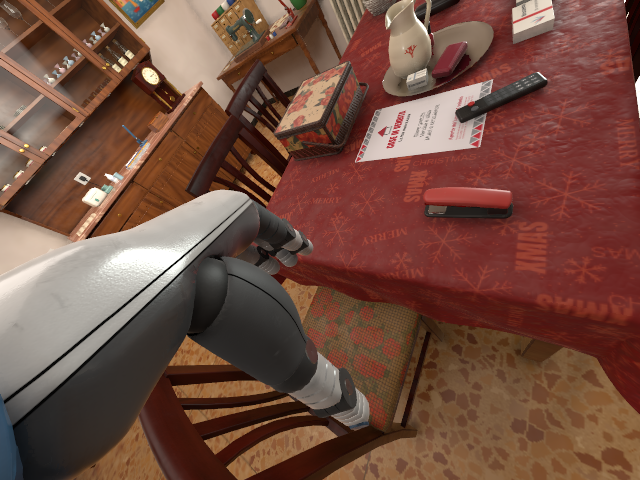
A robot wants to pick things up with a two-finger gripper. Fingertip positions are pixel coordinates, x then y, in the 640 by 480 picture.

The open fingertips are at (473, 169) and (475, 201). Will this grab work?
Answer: No

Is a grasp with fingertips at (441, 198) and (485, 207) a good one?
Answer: No

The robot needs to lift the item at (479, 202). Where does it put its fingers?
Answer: [[471, 221], [482, 186]]

